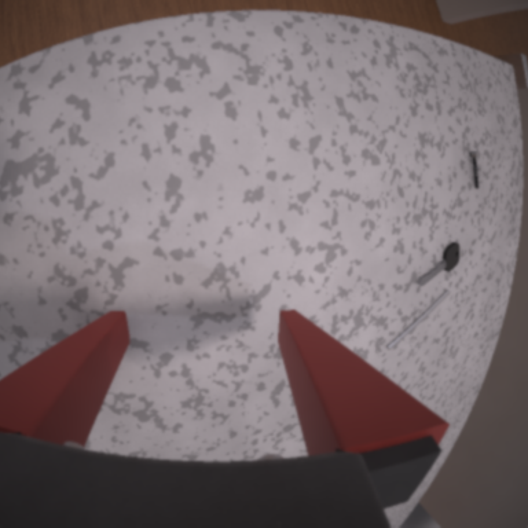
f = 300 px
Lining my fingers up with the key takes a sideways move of 164 millimetres right.
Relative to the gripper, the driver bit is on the right.
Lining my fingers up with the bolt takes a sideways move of 192 millimetres right.
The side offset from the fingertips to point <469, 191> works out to 192 millimetres right.
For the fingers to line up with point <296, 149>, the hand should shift 41 millimetres right.
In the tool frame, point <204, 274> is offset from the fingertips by 1 millimetre right, 20 millimetres up and 11 millimetres forward.
